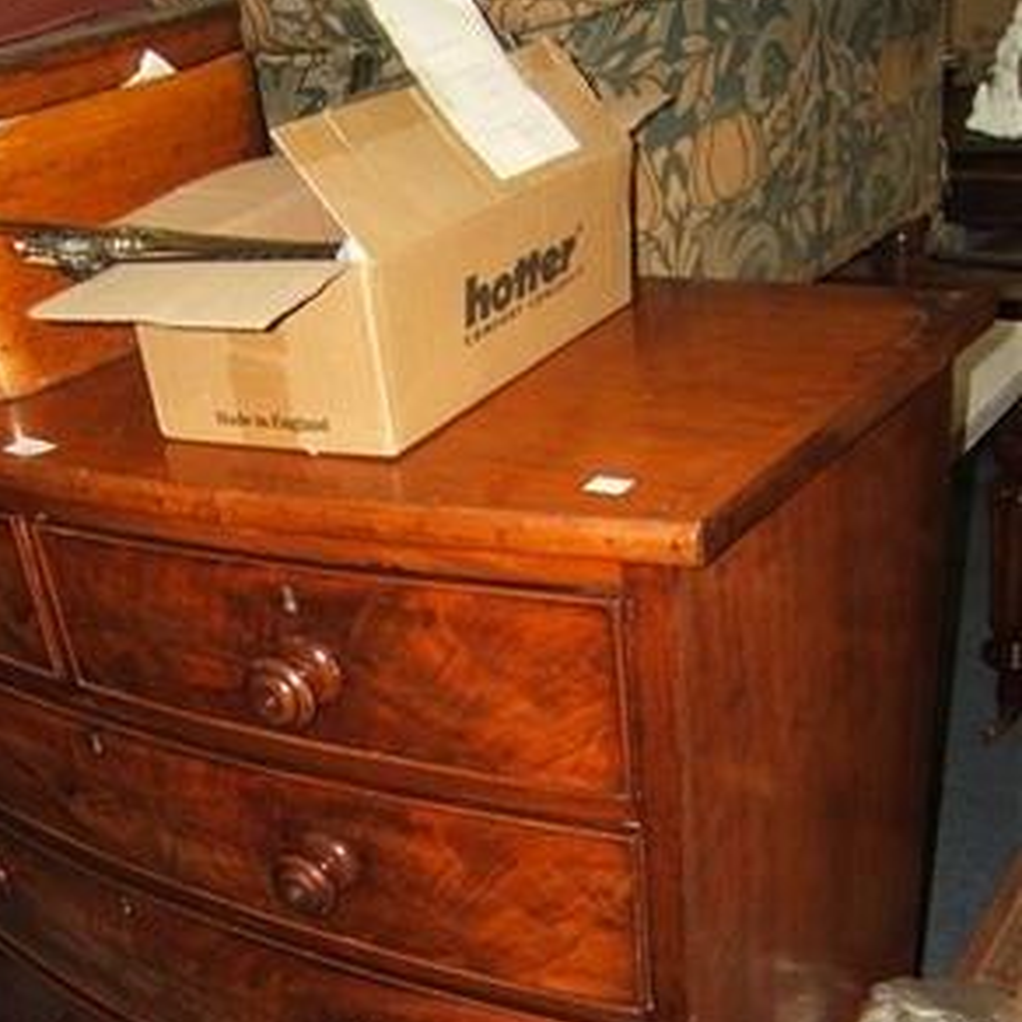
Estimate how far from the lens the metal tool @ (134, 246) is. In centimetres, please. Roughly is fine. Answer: 172 centimetres
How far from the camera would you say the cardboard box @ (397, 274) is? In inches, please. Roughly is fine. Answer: 63 inches
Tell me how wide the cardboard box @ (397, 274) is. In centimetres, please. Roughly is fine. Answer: 26 centimetres
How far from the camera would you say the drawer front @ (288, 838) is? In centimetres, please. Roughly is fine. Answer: 185 centimetres
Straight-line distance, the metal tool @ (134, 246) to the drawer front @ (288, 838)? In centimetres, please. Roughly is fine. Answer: 51 centimetres
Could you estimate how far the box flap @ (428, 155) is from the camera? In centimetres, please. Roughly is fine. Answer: 168 centimetres
